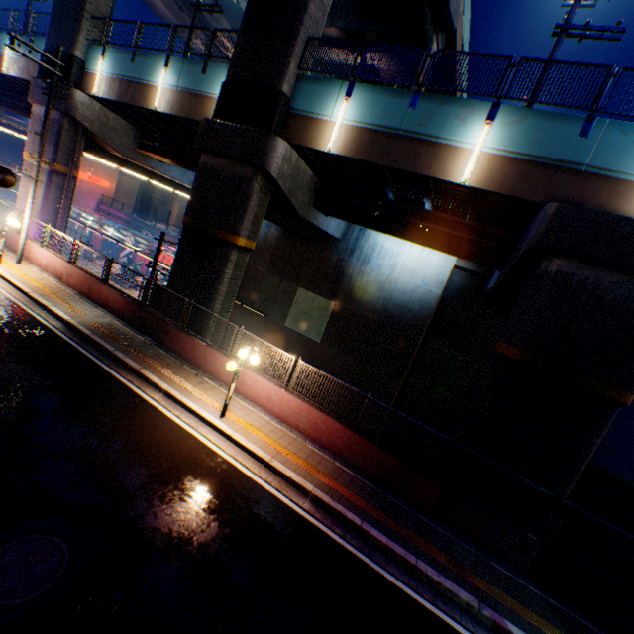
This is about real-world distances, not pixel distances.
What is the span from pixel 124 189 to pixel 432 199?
59.3 metres

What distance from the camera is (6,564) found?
4.66 meters

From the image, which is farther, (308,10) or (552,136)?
(308,10)

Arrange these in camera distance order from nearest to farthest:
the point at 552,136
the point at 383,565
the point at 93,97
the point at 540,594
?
the point at 383,565 → the point at 540,594 → the point at 552,136 → the point at 93,97

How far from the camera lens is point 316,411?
10.1 metres

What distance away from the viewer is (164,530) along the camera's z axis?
598 cm

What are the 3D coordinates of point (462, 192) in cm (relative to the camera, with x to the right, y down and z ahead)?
(529, -453, 1156)

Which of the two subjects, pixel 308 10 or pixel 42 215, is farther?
pixel 42 215

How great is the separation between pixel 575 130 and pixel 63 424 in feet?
51.3

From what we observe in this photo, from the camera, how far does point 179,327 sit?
12281 millimetres

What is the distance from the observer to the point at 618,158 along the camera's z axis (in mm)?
8750

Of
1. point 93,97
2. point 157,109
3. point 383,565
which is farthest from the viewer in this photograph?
point 93,97

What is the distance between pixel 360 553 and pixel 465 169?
11.2 meters

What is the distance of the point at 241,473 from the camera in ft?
26.5

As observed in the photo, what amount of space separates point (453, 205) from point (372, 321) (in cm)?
923

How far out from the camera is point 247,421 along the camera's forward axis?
390 inches

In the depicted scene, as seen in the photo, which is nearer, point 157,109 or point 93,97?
point 157,109

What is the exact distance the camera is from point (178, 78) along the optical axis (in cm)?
1505

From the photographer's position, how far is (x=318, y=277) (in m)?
22.1

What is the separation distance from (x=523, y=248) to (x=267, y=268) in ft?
56.6

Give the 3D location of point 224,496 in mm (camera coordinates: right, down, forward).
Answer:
(-2101, 4079, 7191)

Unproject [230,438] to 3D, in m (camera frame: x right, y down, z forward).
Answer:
(-2.47, 3.46, 9.04)

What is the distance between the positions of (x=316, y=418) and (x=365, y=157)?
9394mm
